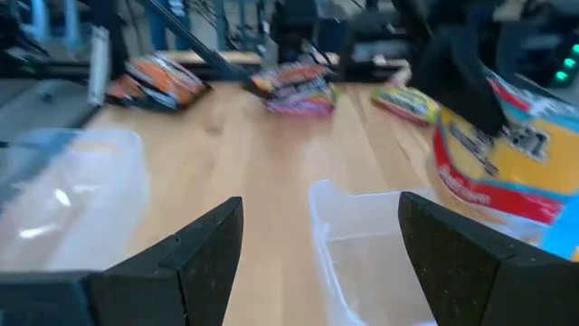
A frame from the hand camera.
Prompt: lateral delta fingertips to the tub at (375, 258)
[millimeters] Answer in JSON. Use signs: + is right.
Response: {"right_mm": 79}

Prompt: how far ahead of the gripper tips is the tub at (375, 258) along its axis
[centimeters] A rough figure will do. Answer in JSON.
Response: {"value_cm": 15}

